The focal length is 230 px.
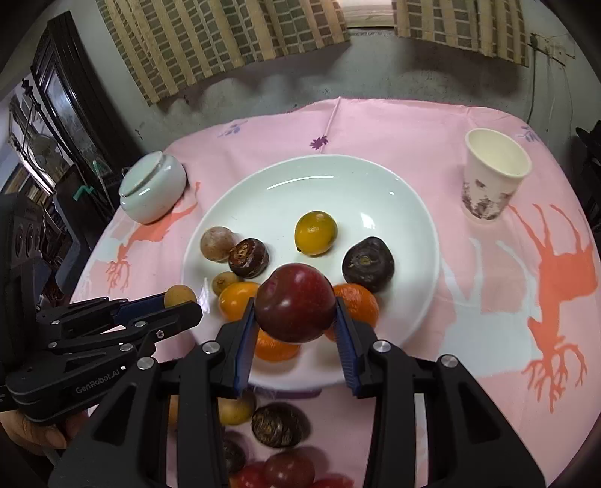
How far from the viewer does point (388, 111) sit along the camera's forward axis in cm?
32.8

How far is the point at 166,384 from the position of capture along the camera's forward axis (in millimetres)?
60

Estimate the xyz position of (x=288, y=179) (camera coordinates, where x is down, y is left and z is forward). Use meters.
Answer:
(-0.082, 0.012, 0.280)

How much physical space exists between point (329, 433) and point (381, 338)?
90 mm

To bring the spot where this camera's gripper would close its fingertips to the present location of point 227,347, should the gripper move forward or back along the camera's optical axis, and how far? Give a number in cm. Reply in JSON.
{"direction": "back", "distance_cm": 5.0}

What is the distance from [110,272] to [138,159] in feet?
3.807

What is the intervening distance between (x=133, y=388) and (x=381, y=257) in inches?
7.16

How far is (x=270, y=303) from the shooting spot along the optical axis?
0.098m

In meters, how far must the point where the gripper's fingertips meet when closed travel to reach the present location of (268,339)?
0.050

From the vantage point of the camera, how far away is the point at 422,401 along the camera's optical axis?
13.1 cm

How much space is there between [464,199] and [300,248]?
18.4 centimetres

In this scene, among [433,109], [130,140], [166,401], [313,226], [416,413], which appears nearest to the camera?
[166,401]

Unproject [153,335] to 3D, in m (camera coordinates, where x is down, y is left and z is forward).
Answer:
(0.051, 0.082, 0.105)

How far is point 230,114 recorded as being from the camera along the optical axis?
88.6 centimetres

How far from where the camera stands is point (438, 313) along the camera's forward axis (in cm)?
16.5

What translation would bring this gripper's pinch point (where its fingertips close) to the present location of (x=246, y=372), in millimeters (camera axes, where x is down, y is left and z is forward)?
(13, 21, -51)

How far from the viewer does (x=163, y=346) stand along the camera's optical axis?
21.7cm

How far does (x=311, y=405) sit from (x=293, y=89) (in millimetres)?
946

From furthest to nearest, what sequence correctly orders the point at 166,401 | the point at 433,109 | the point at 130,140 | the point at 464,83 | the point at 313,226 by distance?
the point at 130,140 > the point at 464,83 > the point at 433,109 > the point at 313,226 > the point at 166,401

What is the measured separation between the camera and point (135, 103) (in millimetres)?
846

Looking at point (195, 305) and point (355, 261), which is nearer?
point (195, 305)

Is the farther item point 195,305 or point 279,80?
point 279,80

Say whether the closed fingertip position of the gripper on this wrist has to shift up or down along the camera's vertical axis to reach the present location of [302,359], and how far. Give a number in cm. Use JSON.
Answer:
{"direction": "down", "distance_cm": 5.6}

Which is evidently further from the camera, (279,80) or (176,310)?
(279,80)

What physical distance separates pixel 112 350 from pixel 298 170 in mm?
265

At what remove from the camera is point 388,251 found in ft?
0.599

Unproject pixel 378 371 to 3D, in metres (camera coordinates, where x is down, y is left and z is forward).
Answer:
(0.044, -0.028, 0.068)
